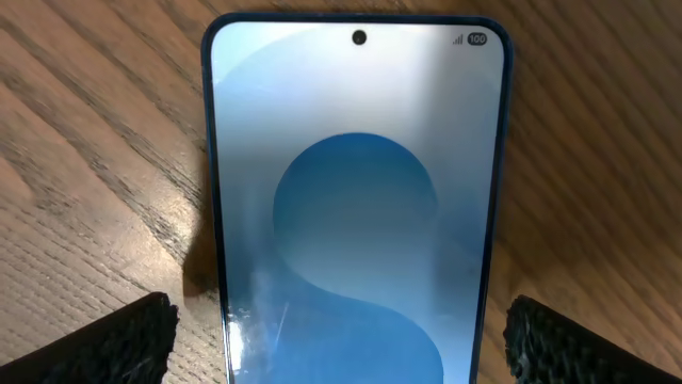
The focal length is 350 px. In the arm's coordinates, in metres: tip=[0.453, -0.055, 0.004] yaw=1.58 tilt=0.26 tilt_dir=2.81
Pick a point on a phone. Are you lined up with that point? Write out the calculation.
Phone: at (356, 99)
Going straight down, the gripper lands at: (339, 309)
Error right in the image: about 0.004 m
Error up in the image: about 0.058 m
Image right, in the arm's axes = (cos(yaw), sin(yaw)) = (cos(1.58), sin(1.58)) = (-0.009, 1.000)
Image up, in the arm's axes = (-sin(yaw), cos(yaw)) = (-1.000, -0.009)
Move = error right * image right + error up * image up = 0.004 * (-0.009, 1.000) + 0.058 * (-1.000, -0.009) = (-0.058, 0.003) m
Goal = tip + move = (0.453, -0.055) + (-0.058, 0.003) = (0.395, -0.052) m
Distance to move = sqrt((-0.058)^2 + 0.003^2) = 0.058 m
Lined up (within 0.02 m)? 0.058 >= 0.02, so no
